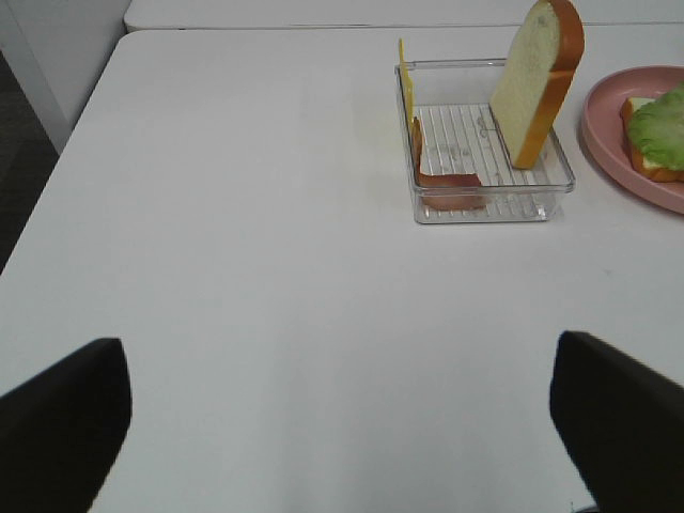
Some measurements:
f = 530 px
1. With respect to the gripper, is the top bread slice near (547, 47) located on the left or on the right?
With the gripper as reference, the top bread slice near (547, 47) sits to the right.
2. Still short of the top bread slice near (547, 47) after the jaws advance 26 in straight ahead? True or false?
False.
